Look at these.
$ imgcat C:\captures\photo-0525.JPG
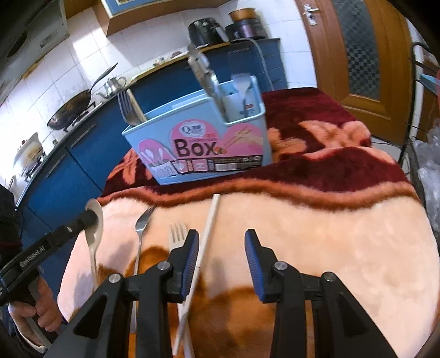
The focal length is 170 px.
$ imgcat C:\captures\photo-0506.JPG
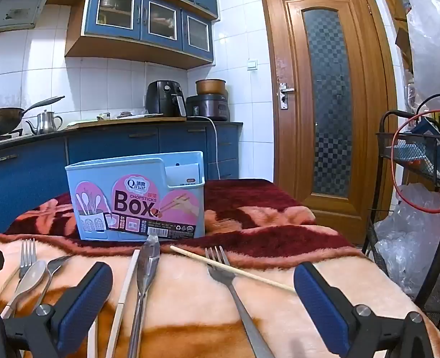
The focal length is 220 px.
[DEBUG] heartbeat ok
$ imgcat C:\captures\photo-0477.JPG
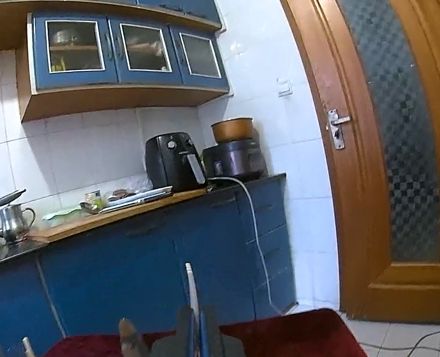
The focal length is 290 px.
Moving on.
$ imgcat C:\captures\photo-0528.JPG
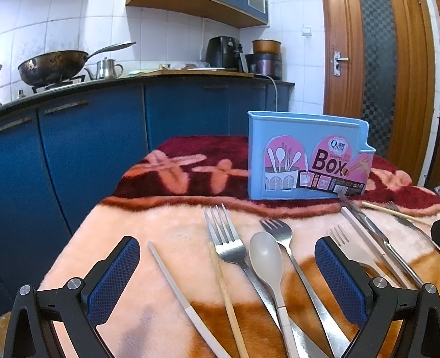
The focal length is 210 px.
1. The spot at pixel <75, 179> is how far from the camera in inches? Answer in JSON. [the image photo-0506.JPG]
{"answer_in": 9.7}
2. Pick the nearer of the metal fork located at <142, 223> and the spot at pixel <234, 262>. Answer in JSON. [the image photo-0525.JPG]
{"answer": "spot at pixel <234, 262>"}
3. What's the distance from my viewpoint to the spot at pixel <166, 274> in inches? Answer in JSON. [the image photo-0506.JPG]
{"answer_in": 7.7}
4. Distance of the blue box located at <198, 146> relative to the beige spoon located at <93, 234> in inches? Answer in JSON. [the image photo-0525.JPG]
{"answer_in": 6.4}
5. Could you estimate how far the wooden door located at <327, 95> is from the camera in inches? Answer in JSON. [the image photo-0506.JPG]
{"answer_in": 47.5}
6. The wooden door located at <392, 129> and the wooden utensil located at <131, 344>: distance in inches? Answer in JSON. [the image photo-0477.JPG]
{"answer_in": 49.6}
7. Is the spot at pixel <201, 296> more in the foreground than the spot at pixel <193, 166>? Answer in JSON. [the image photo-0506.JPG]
{"answer": true}
